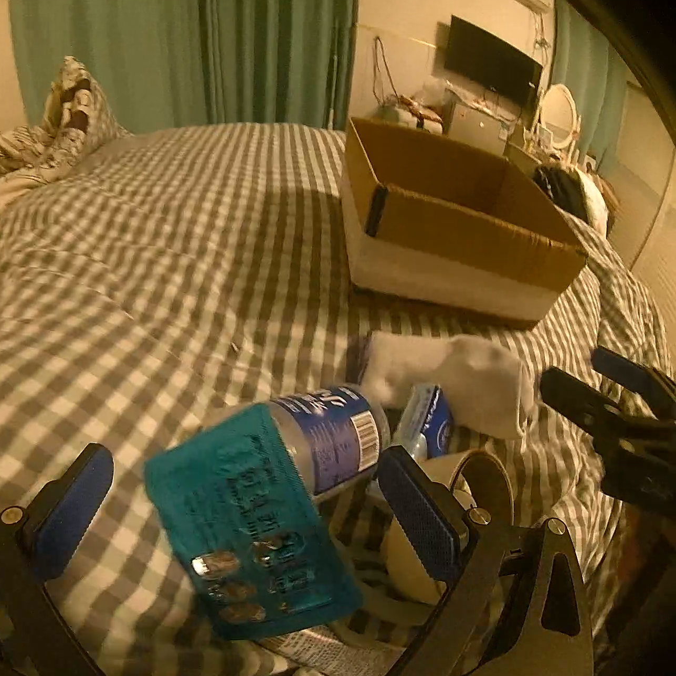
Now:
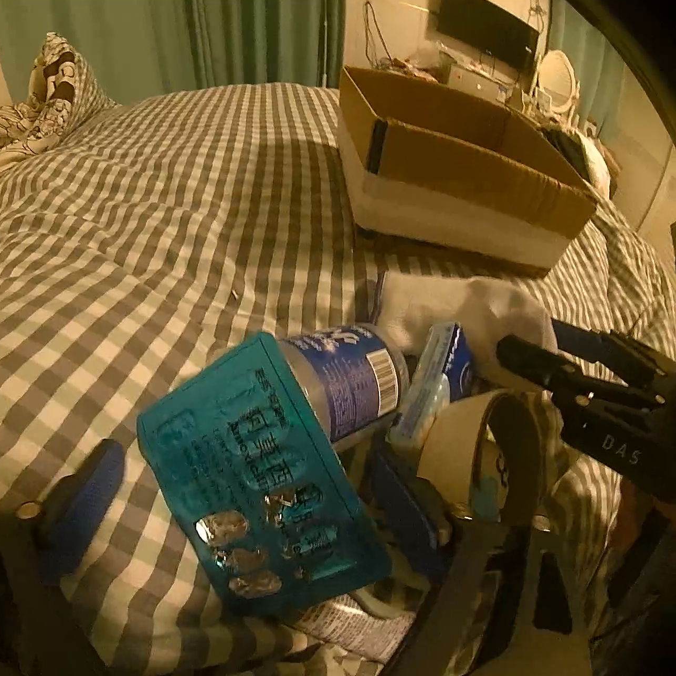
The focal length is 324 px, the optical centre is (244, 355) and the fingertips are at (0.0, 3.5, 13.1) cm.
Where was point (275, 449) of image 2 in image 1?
[265, 502]
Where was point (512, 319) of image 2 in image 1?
[490, 374]
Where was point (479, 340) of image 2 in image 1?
[458, 397]
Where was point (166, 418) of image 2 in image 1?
[170, 469]
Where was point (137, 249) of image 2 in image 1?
[144, 296]
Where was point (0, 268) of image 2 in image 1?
[13, 307]
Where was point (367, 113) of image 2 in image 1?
[369, 177]
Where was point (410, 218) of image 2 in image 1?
[404, 278]
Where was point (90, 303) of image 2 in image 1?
[101, 353]
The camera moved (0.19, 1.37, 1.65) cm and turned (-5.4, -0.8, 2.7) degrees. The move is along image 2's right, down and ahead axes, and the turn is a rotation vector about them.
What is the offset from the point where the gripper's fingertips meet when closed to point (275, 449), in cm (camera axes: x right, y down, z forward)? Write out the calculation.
Match in image 1: (265, 502)
Lens distortion: too large to triangulate
Depth by eye ≈ 9.8 cm
Right of the camera = (x - centre x) · depth / focal length = (275 - 244) · 9.8 / 324 = 0.9 cm
Down from the camera = (y - centre y) · depth / focal length = (449 - 355) · 9.8 / 324 = 2.8 cm
Offset = (right, down, depth) - fingertips = (0.9, 2.8, 9.8) - (0.0, 3.5, 13.1) = (0.9, -0.7, -3.3) cm
Between the fingers? maybe
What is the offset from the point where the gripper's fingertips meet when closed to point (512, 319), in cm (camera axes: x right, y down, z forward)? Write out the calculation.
Match in image 1: (490, 374)
Lens distortion: too large to triangulate
Depth by eye ≈ 12.7 cm
Right of the camera ≈ 14.2 cm
Down from the camera ≈ -1.9 cm
Offset = (right, down, depth) - fingertips = (14.2, -1.9, 12.7) - (0.0, 3.5, 13.1) = (14.2, -5.4, -0.4) cm
Between the fingers? no
